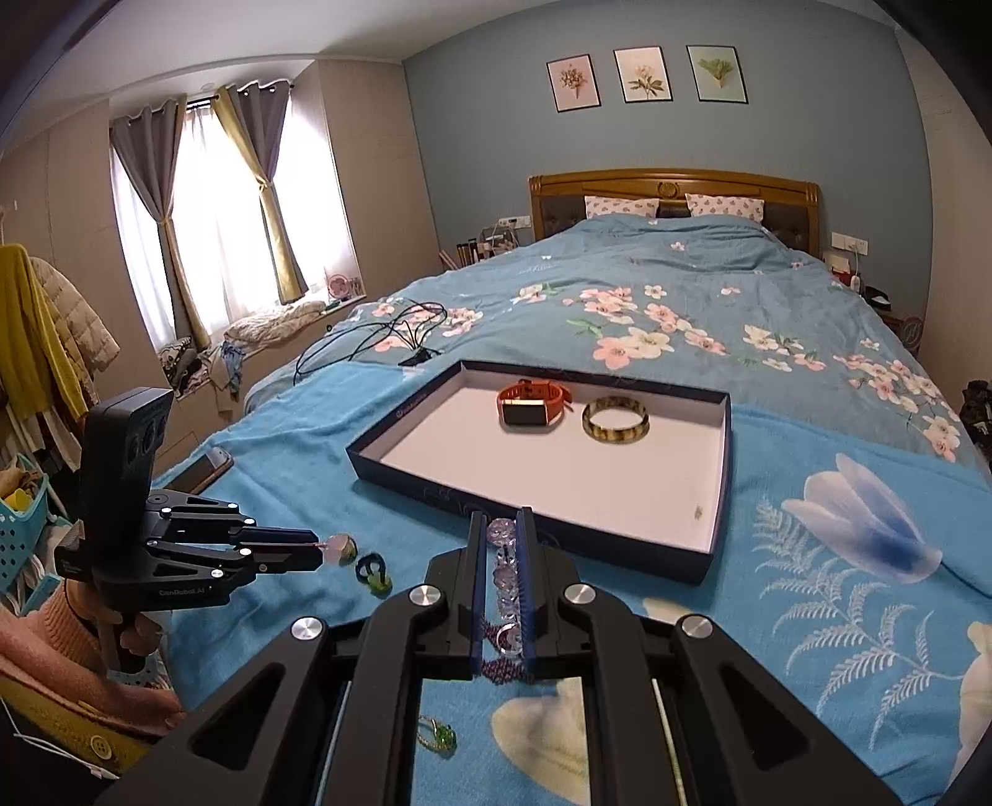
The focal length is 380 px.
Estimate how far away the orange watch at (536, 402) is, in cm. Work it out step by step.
Physical size ≈ 6.7 cm
Opposite edges: (497, 401), (567, 404)
Size in pixels = √((567 - 497)² + (404 - 401)²) = 70 px
Depth = focal length · physical size / size in pixels = 380 · 6.7 / 70 = 36.4 cm
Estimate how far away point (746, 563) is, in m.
0.19
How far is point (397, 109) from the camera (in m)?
2.06
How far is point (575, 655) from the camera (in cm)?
6.6
